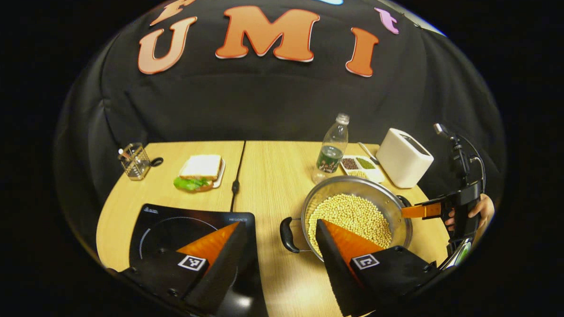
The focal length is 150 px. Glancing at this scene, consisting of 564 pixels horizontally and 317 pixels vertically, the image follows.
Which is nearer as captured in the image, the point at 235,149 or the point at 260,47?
the point at 260,47

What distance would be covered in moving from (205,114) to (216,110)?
5.2 centimetres

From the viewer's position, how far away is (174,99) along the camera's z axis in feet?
1.473

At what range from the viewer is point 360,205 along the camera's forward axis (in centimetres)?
33.1

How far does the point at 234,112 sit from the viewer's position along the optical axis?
537mm

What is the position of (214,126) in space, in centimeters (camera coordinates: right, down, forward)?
(-28.1, -15.1, 57.2)

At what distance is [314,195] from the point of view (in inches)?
11.88

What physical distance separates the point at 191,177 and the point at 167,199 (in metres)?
0.107

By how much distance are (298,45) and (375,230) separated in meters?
0.651

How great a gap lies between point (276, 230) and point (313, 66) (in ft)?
1.921

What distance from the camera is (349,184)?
0.343m

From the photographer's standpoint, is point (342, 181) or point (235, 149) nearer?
point (342, 181)

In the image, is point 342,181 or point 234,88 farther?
point 234,88

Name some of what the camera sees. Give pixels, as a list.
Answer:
- induction cooktop (163, 222)

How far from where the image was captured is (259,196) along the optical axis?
37.8 cm

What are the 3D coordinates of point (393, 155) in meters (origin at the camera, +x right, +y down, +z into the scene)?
(0.437, -0.014, 0.467)

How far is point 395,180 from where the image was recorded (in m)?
0.446

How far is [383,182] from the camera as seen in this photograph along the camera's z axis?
47.9 centimetres
